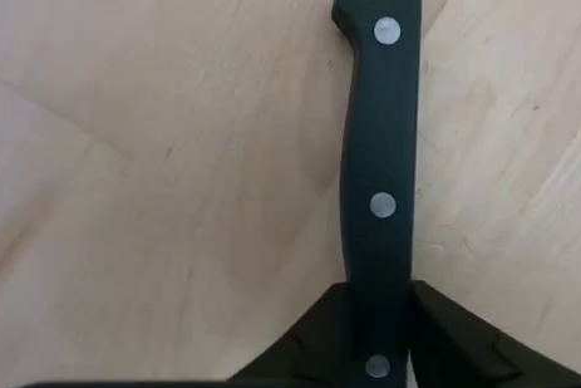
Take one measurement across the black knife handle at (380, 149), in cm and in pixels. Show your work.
Real span: about 1.4 cm
Edge pixels: (344, 149), (414, 149)
Span in pixels = 414 - 344 = 70 px
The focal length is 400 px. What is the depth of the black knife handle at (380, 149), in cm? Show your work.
Depth = focal length * real span / span in pixels = 400 * 1.4 / 70 = 8.0 cm
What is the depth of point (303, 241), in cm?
9.4
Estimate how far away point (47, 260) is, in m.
0.096
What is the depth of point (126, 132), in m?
0.092
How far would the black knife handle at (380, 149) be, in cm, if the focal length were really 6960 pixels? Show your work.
Depth = focal length * real span / span in pixels = 6960 * 1.4 / 70 = 139.2 cm
